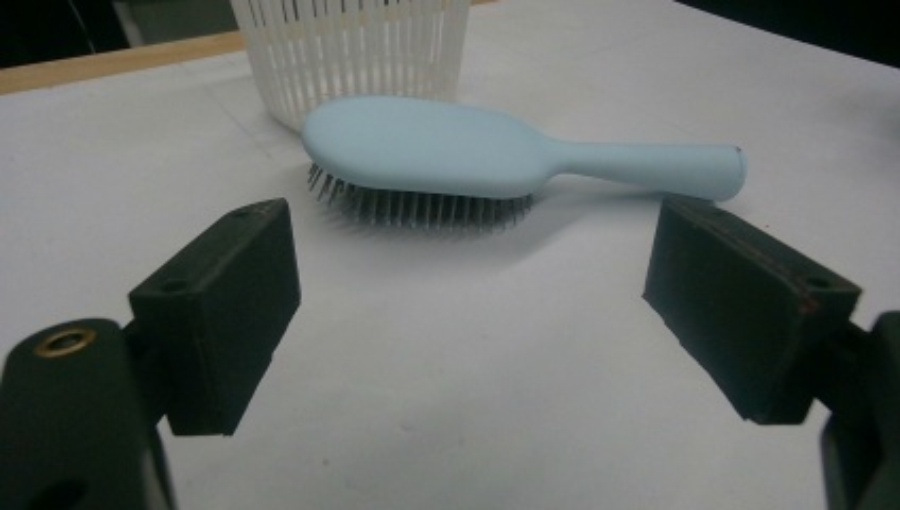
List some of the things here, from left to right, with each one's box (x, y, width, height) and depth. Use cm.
white plastic basket: [231, 0, 238, 130]; 24.1 cm
light blue hairbrush: [301, 96, 444, 131]; 19.2 cm

